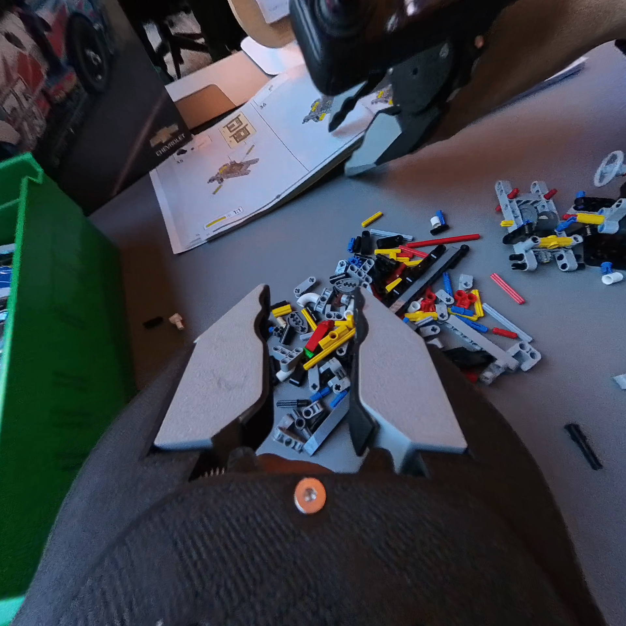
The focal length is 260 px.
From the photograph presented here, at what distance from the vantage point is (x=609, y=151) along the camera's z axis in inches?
9.96

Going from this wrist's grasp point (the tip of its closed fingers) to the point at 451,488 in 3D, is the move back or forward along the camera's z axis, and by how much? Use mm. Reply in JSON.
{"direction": "back", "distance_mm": 98}

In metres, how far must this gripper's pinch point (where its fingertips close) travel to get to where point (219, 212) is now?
0.20

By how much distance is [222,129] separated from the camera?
0.35m

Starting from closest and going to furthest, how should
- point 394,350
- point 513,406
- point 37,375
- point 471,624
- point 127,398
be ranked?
point 471,624 → point 394,350 → point 37,375 → point 513,406 → point 127,398

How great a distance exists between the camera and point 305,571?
0.04m

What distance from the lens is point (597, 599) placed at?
0.14 metres

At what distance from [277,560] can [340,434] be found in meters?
0.15

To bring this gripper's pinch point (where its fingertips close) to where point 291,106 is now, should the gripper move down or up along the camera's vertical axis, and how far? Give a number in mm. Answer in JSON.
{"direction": "up", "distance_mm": 235}

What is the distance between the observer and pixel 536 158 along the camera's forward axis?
0.863ft

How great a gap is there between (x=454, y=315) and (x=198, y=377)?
188mm

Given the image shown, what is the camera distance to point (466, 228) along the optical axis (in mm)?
241

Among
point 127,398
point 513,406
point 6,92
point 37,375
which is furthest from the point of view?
point 6,92

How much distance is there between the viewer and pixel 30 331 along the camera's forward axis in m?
0.14

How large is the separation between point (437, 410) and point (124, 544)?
7.1 centimetres

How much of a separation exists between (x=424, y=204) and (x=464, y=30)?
13.3 centimetres

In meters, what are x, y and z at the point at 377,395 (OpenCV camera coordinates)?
(0.018, 0.023, 0.074)

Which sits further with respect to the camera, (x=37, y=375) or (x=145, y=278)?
(x=145, y=278)

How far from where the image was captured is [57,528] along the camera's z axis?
1.91 inches

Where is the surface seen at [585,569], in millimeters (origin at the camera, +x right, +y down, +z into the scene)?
(145, 137, 140)

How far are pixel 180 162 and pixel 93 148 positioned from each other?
3.51 inches

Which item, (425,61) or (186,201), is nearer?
(425,61)

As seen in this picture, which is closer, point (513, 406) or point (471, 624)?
point (471, 624)

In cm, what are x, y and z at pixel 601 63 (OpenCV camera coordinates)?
(33.7, -29.2, 30.8)

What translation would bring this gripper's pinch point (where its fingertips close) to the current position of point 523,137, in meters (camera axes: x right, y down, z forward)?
(0.222, -0.170, 0.125)

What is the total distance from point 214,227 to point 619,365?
1.162 feet

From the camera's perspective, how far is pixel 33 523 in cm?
11.1
